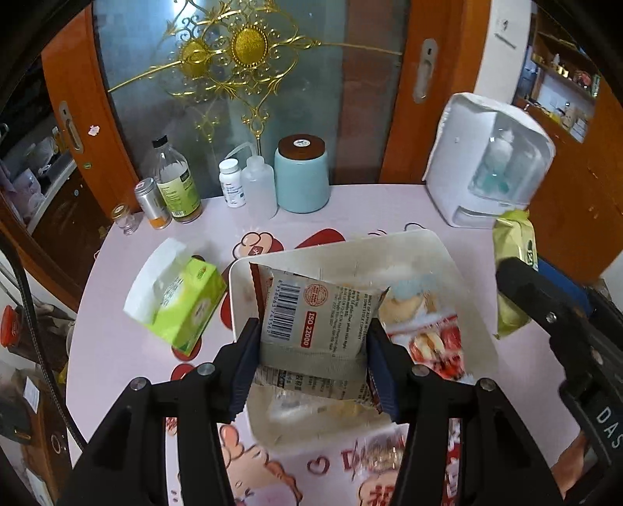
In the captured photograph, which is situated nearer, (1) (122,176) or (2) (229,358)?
(2) (229,358)

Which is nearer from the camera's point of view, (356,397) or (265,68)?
(356,397)

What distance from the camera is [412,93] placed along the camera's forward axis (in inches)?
14.77

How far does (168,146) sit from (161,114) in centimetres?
10.9

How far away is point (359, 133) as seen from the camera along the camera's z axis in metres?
0.475

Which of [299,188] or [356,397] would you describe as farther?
[299,188]

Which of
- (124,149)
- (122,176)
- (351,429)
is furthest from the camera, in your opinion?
(122,176)

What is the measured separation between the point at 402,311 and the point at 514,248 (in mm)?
213

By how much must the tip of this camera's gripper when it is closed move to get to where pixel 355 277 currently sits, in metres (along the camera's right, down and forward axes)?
(0.075, -0.012, 0.257)

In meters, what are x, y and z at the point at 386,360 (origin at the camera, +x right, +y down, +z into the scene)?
(0.029, 0.036, 0.081)

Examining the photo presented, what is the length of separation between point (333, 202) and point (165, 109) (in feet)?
1.364

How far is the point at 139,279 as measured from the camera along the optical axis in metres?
0.253

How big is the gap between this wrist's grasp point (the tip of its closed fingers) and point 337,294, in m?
0.035

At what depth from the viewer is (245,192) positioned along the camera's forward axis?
415mm

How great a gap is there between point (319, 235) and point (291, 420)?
12.43 inches

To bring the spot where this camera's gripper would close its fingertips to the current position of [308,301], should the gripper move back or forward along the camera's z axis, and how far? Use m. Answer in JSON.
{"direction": "back", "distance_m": 0.026}

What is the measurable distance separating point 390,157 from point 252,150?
0.324m

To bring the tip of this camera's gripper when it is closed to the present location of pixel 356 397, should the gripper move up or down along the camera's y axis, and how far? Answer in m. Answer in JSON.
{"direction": "down", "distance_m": 0.029}

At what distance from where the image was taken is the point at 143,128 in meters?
0.354

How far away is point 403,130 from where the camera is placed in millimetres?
454

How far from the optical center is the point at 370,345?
98 mm

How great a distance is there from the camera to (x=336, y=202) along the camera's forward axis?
496mm

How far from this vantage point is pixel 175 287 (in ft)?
0.952

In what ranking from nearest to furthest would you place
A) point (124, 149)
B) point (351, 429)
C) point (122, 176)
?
point (351, 429) → point (124, 149) → point (122, 176)

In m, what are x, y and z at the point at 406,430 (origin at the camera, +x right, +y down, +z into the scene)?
(0.132, 0.228, 0.248)

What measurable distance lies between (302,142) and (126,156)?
38.8cm

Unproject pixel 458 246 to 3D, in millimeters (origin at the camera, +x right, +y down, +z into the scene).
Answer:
(316, -36, 437)
